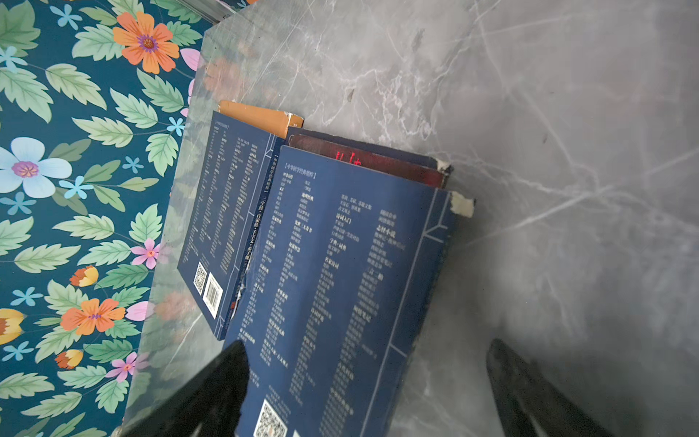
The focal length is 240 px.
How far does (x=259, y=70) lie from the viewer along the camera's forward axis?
0.958 ft

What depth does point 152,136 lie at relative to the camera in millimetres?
459

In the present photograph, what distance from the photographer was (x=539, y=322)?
9.9 centimetres

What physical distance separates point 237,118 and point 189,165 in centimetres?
22.8

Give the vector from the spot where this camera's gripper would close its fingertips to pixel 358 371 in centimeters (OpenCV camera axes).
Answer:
(-0.2, 2.6, 3.1)

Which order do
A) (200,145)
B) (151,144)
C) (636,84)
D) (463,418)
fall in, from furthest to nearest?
1. (151,144)
2. (200,145)
3. (463,418)
4. (636,84)

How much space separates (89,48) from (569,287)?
638 mm

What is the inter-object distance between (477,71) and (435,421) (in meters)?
0.165

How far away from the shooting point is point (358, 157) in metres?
0.155

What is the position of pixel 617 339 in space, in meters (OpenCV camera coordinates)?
(0.089, 0.041, 0.085)

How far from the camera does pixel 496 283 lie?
11.0 cm

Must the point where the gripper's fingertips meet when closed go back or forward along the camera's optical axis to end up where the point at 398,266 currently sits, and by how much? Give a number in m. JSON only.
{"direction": "forward", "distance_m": 0.024}

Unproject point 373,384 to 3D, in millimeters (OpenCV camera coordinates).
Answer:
(6, 79, 120)

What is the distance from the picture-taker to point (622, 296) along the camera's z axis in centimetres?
8.5

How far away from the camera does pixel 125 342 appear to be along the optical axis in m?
0.517

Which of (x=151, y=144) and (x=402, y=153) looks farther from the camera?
(x=151, y=144)

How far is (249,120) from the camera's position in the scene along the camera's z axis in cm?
24.3

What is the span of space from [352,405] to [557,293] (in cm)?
10.8

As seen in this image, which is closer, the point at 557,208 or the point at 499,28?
the point at 557,208

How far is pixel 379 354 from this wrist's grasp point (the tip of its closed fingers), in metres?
0.030

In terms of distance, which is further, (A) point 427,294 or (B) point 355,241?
(B) point 355,241

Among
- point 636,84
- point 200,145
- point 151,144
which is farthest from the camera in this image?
point 151,144

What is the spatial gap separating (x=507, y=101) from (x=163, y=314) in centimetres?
54.9

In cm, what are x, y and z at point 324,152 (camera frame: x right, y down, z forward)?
(-2.6, -4.0, 17.3)

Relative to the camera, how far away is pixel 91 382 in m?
0.496

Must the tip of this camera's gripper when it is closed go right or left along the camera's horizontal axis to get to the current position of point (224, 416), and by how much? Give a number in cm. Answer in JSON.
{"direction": "left", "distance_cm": 5.0}

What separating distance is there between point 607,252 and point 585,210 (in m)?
0.016
